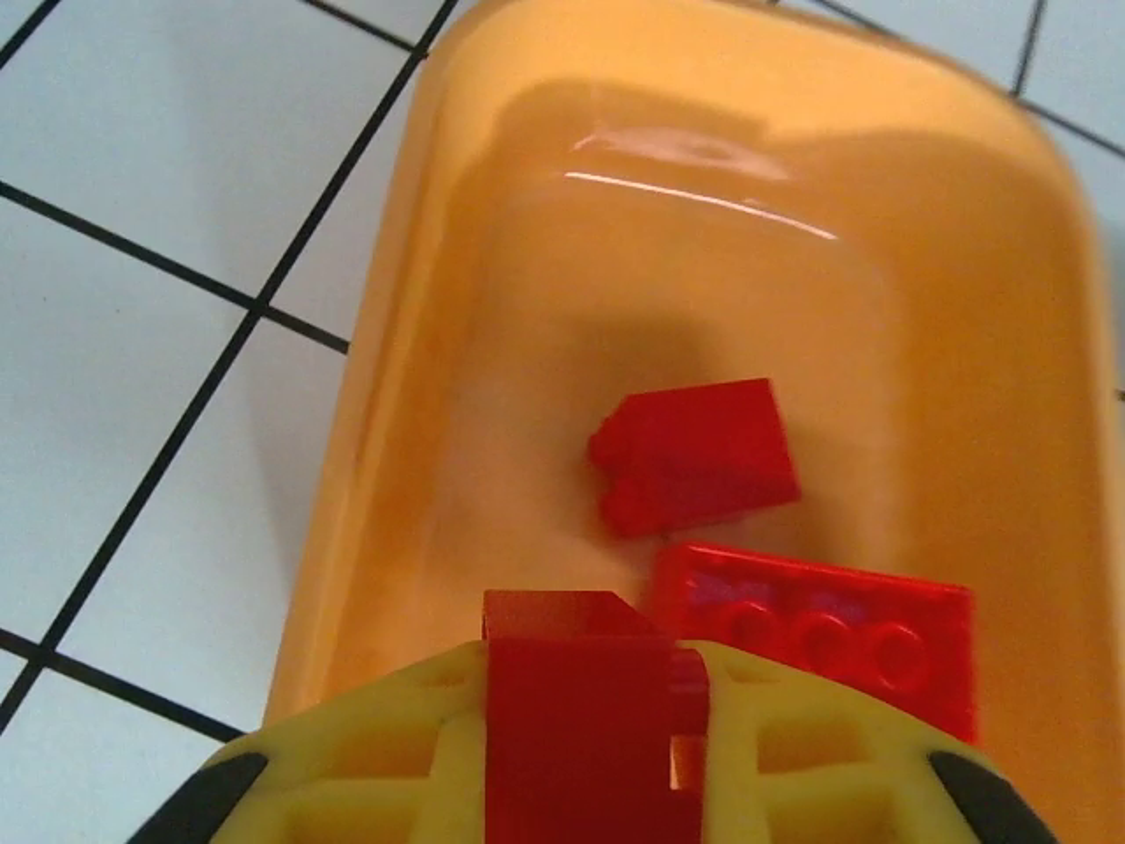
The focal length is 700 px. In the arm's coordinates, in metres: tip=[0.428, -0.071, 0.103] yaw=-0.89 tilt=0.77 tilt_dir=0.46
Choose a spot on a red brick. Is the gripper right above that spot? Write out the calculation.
Red brick: pixel (582, 702)
Going straight down, the gripper lands at: (493, 656)
Error right in the picture ≈ -0.007 m, ignoring height (the point only appears right of the landing spot because of the viewpoint)
Error up in the picture ≈ 0.001 m
Picture right, in the arm's axes = (cos(yaw), sin(yaw)) = (cos(-0.89), sin(-0.89)) = (0.629, -0.777)
Picture up, in the arm's axes = (-sin(yaw), cos(yaw)) = (0.777, 0.629)
Move = error right × picture right + error up × picture up = -0.007 × (0.629, -0.777) + 0.001 × (0.777, 0.629) = (-0.004, 0.006) m
New position = tip + move = (0.428, -0.071) + (-0.004, 0.006) = (0.424, -0.065) m
Distance to move = √((-0.004)² + 0.006²) = 0.007 m
Lined up (within 0.02 m)? 0.007 < 0.02, so yes
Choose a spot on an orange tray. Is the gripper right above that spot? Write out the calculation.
Orange tray: pixel (440, 354)
Going straight down, the gripper lands at: (493, 656)
Error right in the picture ≈ -0.017 m
Error up in the picture ≈ 0.077 m
Picture right, in the arm's axes = (cos(yaw), sin(yaw)) = (cos(-0.89), sin(-0.89)) = (0.629, -0.777)
Picture up, in the arm's axes = (-sin(yaw), cos(yaw)) = (0.777, 0.629)
Move = error right × picture right + error up × picture up = -0.017 × (0.629, -0.777) + 0.077 × (0.777, 0.629) = (0.049, 0.062) m
New position = tip + move = (0.428, -0.071) + (0.049, 0.062) = (0.477, -0.009) m
Distance to move = √(0.049² + 0.062²) = 0.079 m
Lined up (within 0.02 m)? 0.079 ≥ 0.02, so no
